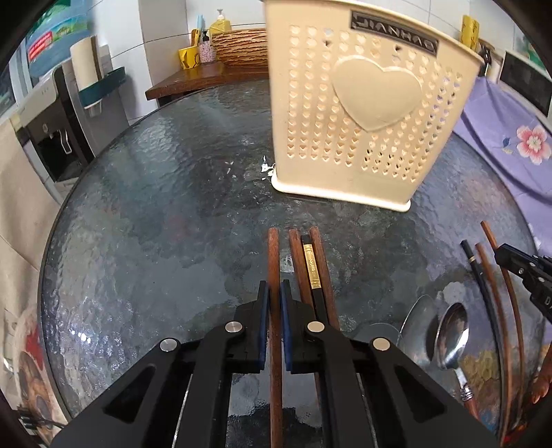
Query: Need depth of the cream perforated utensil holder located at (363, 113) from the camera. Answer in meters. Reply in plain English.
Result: 0.110 m, roughly.
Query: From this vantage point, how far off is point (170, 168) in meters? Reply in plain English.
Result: It's 0.211 m away.
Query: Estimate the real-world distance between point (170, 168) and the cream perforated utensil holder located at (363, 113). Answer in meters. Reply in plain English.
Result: It's about 0.201 m.
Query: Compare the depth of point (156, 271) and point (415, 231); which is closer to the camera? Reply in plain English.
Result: That's point (156, 271).
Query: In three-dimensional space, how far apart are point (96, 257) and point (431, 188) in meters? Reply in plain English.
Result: I get 0.364 m.
